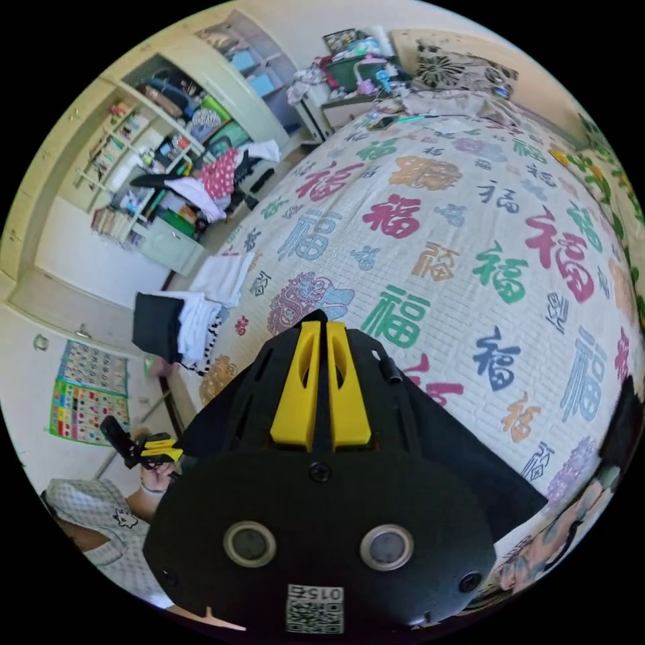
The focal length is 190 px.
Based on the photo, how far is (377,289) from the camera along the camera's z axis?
0.25 m

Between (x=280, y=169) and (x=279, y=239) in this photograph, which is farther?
(x=280, y=169)

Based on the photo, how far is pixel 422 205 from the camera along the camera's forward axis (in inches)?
9.89

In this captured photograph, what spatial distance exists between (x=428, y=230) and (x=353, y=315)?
17.6 centimetres

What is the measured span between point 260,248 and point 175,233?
4.592 feet

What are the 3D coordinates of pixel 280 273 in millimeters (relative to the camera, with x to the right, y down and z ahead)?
(-81, -100, 340)

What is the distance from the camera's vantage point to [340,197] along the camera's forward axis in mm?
327

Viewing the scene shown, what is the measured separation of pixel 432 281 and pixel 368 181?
10.00 inches

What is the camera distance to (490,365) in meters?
0.16

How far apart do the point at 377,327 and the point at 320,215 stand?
0.844ft

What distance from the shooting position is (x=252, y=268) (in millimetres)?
378

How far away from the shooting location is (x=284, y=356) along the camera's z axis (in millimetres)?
90

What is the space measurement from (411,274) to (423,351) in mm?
103

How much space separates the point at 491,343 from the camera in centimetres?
16.5

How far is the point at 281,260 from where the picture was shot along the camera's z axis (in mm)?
348

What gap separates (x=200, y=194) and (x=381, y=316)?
834 millimetres

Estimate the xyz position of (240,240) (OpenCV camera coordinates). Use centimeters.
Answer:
(-22.3, -23.0, 45.0)

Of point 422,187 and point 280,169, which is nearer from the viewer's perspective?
point 422,187

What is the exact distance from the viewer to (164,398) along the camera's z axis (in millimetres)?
1026

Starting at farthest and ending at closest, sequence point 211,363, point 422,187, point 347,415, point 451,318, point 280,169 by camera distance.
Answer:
point 280,169 > point 211,363 > point 422,187 > point 451,318 > point 347,415

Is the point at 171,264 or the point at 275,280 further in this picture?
the point at 171,264

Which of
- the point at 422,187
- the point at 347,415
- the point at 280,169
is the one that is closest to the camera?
the point at 347,415

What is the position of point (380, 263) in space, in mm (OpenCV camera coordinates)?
(82, -91, 257)
